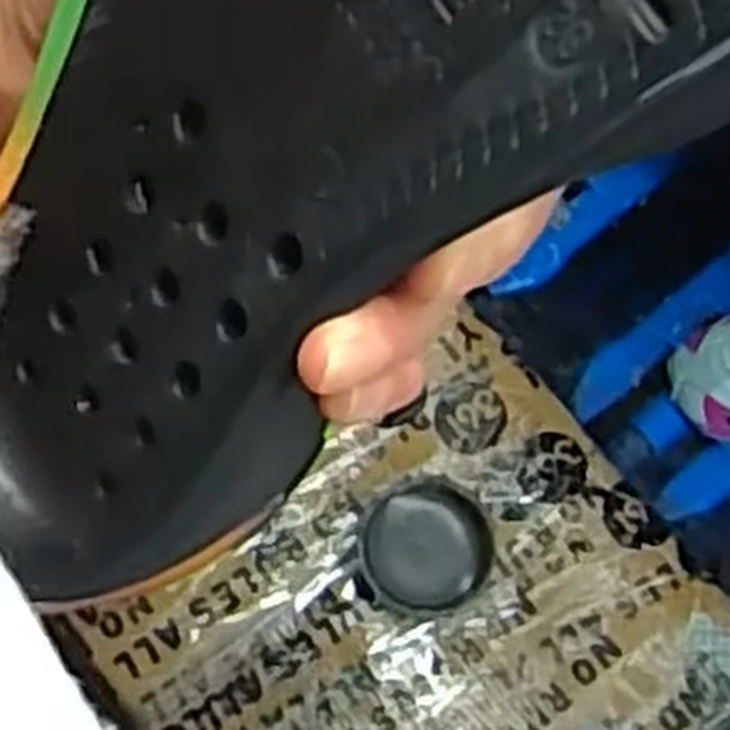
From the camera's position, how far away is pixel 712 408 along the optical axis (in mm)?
609

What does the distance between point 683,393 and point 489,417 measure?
0.312 ft

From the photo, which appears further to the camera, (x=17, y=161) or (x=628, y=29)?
(x=17, y=161)

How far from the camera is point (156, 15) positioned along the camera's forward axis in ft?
0.796

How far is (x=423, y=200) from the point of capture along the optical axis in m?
0.211

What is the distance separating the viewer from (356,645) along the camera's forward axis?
572 mm

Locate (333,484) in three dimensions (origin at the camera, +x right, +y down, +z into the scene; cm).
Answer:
(-1.5, 5.5, 58.9)

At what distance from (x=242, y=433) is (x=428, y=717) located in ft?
1.209

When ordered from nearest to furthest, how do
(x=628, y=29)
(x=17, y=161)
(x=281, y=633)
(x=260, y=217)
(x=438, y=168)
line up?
(x=628, y=29) < (x=438, y=168) < (x=260, y=217) < (x=17, y=161) < (x=281, y=633)

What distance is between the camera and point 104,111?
9.83 inches

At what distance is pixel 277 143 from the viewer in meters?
0.230

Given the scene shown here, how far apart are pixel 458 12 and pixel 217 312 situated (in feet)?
0.235

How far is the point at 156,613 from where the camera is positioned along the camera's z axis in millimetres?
565

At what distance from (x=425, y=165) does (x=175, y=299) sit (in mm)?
64

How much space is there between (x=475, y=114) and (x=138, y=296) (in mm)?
84

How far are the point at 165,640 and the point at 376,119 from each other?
0.394m

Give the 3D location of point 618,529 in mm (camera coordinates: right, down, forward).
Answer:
(117, 76, 595)

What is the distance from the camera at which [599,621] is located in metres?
0.582

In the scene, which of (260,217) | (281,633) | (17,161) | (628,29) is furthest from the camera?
(281,633)

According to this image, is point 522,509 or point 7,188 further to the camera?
point 522,509

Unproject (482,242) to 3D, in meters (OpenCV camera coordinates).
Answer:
(0.019, -0.020, 0.214)

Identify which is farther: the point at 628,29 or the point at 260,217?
the point at 260,217

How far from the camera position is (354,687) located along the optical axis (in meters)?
0.568
